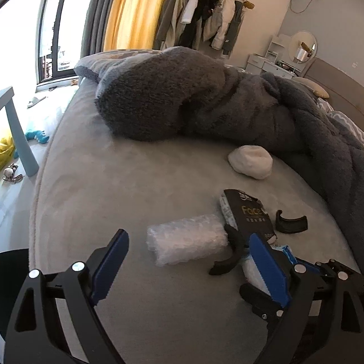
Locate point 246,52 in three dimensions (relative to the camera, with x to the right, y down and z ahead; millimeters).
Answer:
(823, -1715, 1677)

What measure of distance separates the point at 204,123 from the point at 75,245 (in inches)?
8.42

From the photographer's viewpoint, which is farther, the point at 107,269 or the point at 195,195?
the point at 195,195

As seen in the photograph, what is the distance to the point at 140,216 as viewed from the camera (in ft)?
0.515

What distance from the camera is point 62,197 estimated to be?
0.150 m

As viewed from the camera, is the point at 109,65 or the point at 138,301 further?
the point at 109,65

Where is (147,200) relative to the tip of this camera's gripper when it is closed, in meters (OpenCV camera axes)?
(-0.040, -0.020, 0.044)

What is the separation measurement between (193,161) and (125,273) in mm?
173

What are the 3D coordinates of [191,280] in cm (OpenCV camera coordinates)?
(0.8, 8.2, 12.6)

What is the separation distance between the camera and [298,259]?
14.9 cm

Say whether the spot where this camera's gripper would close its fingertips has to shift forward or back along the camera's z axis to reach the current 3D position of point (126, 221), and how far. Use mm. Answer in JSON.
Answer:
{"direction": "forward", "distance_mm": 20}

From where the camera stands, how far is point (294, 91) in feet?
0.859

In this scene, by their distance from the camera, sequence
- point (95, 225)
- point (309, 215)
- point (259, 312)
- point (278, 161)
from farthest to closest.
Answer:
point (278, 161)
point (309, 215)
point (95, 225)
point (259, 312)

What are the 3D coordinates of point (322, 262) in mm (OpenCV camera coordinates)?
(200, 114, 164)

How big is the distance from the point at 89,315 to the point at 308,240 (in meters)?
0.263

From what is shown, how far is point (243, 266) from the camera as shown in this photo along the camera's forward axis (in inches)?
5.24

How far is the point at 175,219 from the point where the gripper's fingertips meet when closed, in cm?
3.9

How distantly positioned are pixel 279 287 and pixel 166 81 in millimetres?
213

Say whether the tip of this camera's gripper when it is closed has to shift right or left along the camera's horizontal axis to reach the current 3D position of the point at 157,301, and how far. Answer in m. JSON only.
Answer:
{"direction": "left", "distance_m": 0.024}

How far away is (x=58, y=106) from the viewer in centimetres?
106.5

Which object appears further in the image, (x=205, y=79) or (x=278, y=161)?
(x=278, y=161)

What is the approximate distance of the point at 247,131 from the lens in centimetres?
24.9

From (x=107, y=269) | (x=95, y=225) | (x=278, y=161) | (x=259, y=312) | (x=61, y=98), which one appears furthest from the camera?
(x=61, y=98)

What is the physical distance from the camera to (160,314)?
10.1 centimetres

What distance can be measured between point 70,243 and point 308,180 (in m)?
0.417

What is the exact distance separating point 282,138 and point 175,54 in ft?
0.799

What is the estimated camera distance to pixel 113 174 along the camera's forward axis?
0.183m
